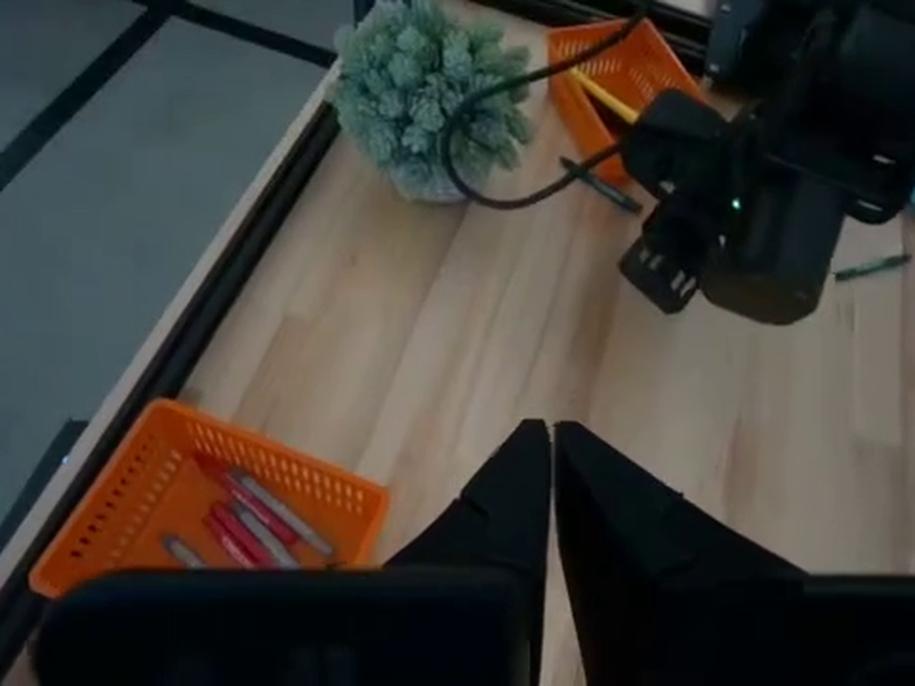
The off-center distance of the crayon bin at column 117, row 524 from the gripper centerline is 0.237 meters left.
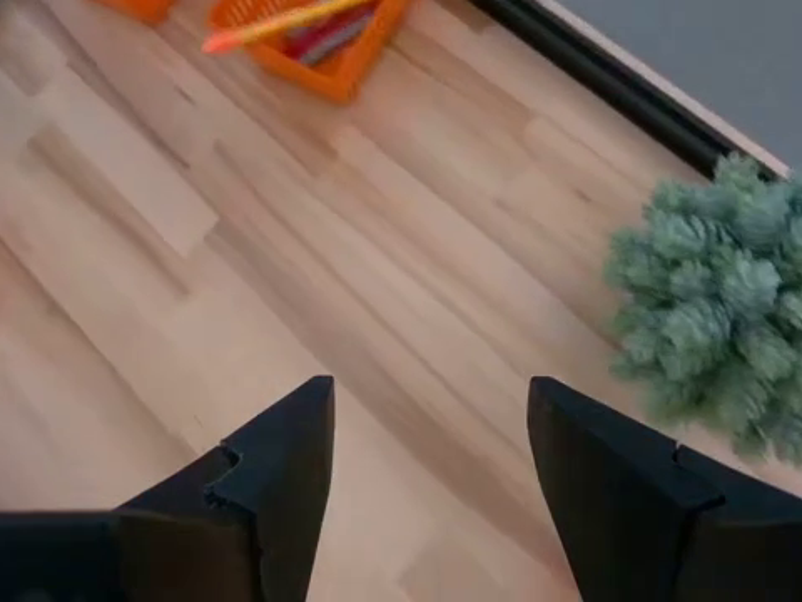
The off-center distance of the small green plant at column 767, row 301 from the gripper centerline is 0.147 meters right.
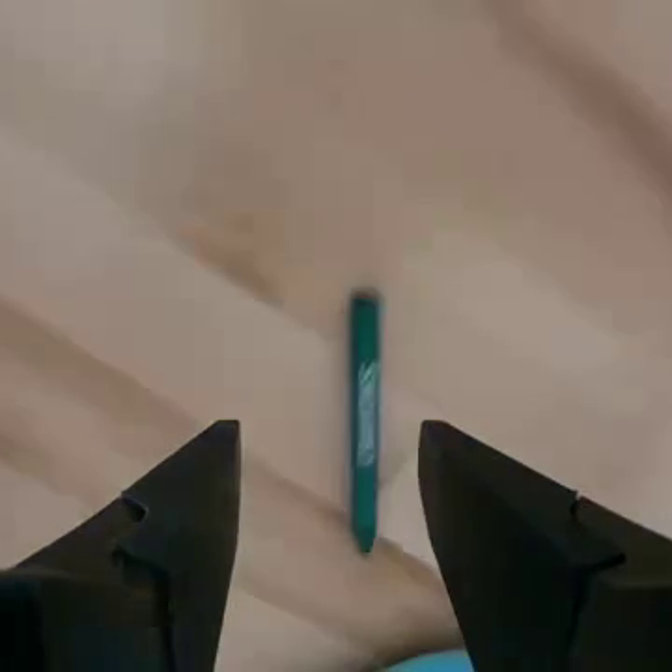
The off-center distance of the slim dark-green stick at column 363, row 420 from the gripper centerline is 0.013 meters right.
